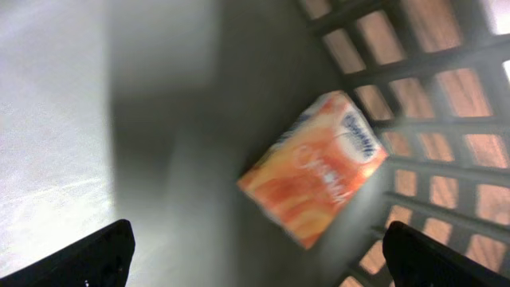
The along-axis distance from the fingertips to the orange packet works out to 5 centimetres.
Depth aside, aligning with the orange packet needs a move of 3 centimetres to the right and 0 centimetres up.
